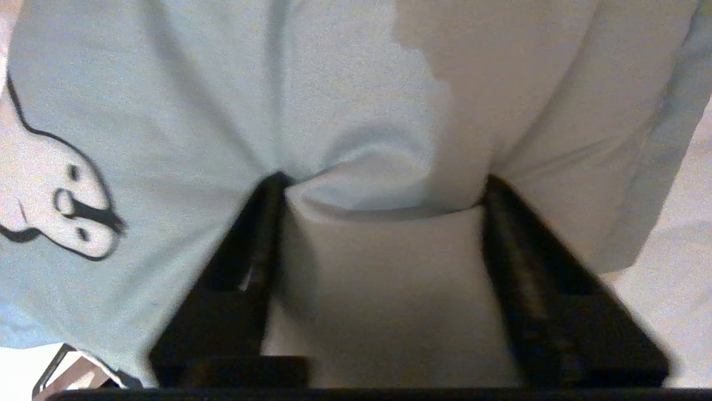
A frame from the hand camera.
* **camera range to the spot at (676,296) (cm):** 17.5
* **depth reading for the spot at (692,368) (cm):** 17.4
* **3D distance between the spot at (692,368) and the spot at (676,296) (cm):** 3.5
